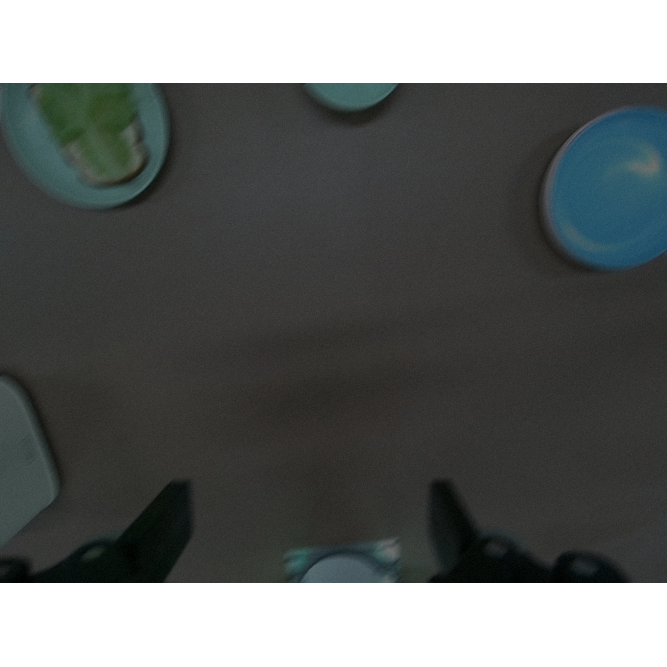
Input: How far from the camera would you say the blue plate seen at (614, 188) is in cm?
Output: 55.0
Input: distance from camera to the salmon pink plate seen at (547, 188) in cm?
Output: 53.6
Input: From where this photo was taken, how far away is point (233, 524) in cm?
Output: 68.3
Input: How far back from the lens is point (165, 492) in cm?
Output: 13.8
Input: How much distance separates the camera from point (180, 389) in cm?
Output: 61.8
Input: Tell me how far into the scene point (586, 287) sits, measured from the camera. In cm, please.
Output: 59.2
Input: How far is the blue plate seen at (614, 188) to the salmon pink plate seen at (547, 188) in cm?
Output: 10.0
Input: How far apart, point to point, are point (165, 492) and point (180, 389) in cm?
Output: 51.3
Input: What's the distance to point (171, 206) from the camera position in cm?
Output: 55.2
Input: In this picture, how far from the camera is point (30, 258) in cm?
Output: 56.5
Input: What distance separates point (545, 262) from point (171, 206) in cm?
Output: 53.5
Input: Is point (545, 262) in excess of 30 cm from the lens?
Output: yes
